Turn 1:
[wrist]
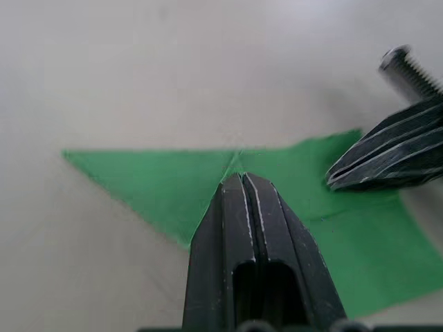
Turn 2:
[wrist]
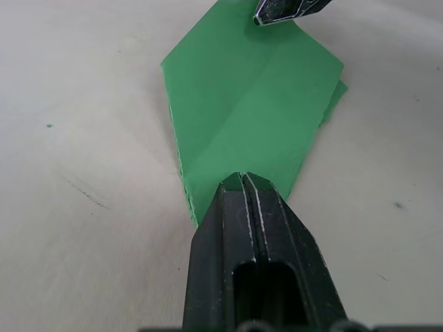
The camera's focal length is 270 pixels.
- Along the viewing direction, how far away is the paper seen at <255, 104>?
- 12.1 cm
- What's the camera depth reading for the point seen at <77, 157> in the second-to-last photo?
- 10.4 cm
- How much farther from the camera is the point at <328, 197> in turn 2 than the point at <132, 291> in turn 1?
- 2.3 cm
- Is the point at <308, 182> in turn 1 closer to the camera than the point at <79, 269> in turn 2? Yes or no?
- no
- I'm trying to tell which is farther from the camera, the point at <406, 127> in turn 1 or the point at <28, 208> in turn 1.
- the point at <406, 127> in turn 1
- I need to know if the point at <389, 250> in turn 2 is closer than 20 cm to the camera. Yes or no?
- yes
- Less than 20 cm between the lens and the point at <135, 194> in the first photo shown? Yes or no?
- yes
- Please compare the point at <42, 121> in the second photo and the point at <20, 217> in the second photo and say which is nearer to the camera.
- the point at <20, 217> in the second photo
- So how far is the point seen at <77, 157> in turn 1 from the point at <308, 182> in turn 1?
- 9.7 cm
